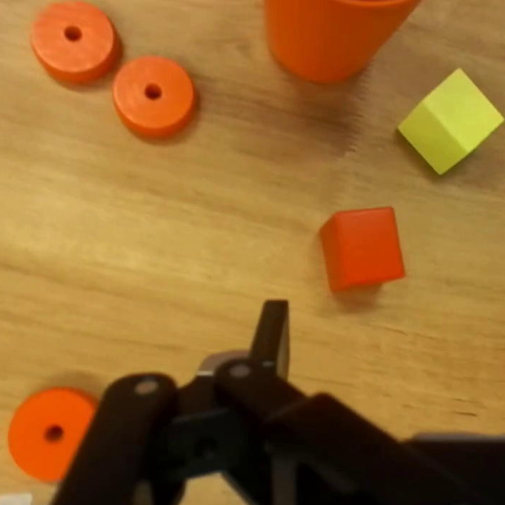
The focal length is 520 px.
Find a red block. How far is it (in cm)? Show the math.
Pixel: (369, 246)
Endpoints: (354, 210), (368, 286)
Span in pixels = sqrt((368 - 354)^2 + (286 - 210)^2) = 77 px
Physical span: about 3.4 cm
Distance = focal length * physical span / span in pixels = 520 * 3.4 / 77 = 23.0 cm
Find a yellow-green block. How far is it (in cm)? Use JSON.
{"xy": [452, 121], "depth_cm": 25.1}
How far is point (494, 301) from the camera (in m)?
0.274
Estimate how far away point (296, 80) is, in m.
0.268
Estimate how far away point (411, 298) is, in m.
0.265
